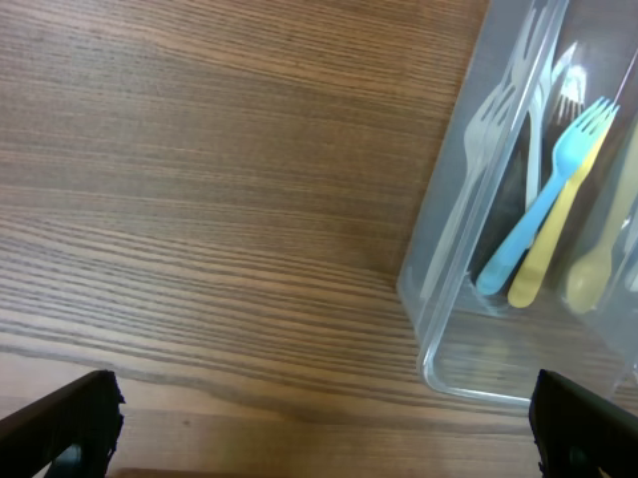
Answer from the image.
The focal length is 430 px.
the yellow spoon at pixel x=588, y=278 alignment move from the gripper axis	8.4 inches to the right, then 4.3 inches down.
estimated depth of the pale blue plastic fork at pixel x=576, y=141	12.3 inches.
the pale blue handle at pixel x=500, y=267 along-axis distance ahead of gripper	8.7 inches.
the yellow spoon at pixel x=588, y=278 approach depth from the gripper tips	9.1 inches.
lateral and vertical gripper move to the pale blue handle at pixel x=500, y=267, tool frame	5.3 inches to the right, then 3.7 inches down.
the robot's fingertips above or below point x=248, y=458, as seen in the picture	Above.
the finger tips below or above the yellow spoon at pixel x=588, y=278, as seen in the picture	Below.
